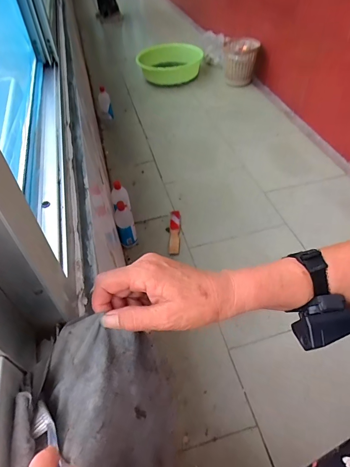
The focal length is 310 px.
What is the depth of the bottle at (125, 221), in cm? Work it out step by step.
Edges: (119, 200), (130, 247)
True span ≈ 16.9 cm
Apparent span = √((130 - 119)² + (247 - 200)²) = 48 px
Depth = focal length × true span / apparent span = 310 × 16.9 / 48 = 109.1 cm
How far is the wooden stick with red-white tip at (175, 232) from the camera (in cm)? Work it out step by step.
Edges: (175, 210), (174, 255)
True span ≈ 17.3 cm
Apparent span = √((175 - 174)² + (255 - 210)²) = 45 px
Depth = focal length × true span / apparent span = 310 × 17.3 / 45 = 119.2 cm
